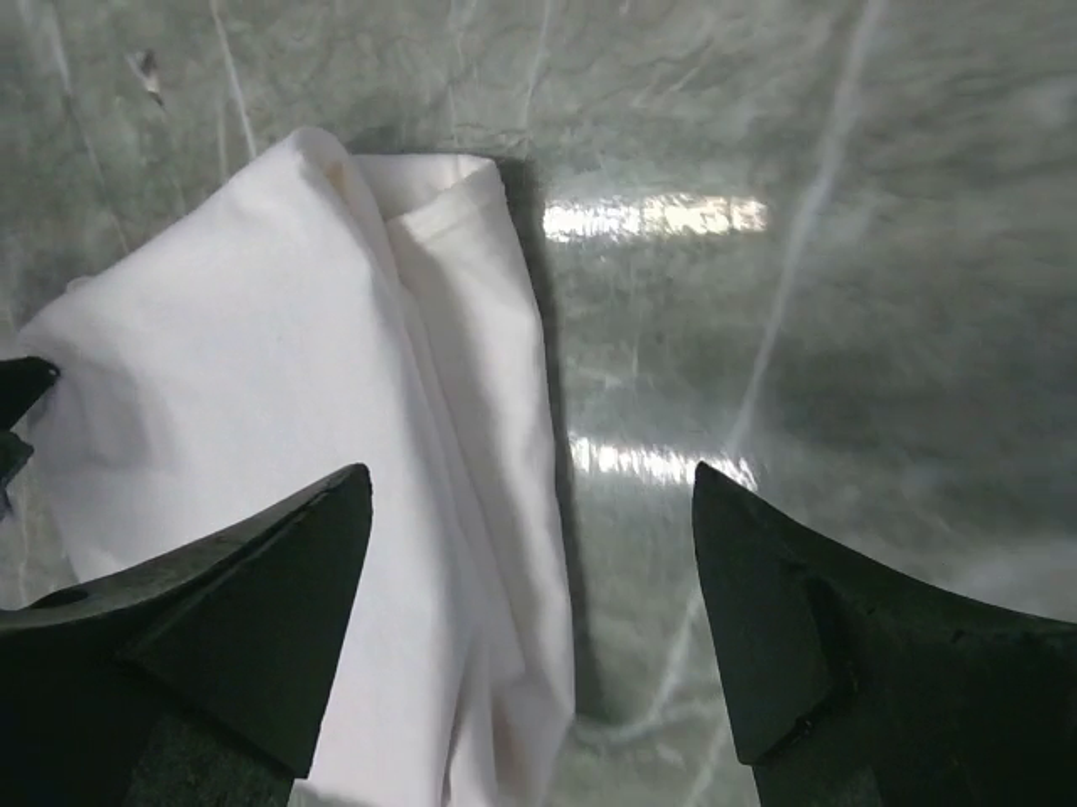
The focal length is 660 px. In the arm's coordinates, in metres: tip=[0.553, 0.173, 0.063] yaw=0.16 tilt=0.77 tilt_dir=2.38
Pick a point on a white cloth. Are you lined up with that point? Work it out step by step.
White cloth: pixel (334, 315)
Spot straight below the gripper: (616, 427)
Offset right in the image ≈ -0.079 m
Offset up in the image ≈ 0.029 m
Image right, in the arm's axes = (cos(yaw), sin(yaw)) = (cos(0.16), sin(0.16)) = (0.987, 0.159)
Image up, in the arm's axes = (-sin(yaw), cos(yaw)) = (-0.159, 0.987)
Move = offset right * image right + offset up * image up = -0.079 * (0.987, 0.159) + 0.029 * (-0.159, 0.987) = (-0.083, 0.016) m
Goal = tip + move = (0.553, 0.173) + (-0.083, 0.016) = (0.470, 0.189) m
Length of the move = sqrt((-0.083)^2 + 0.016^2) = 0.085 m
Lined up (within 0.02 m)? 0.085 >= 0.02, so no
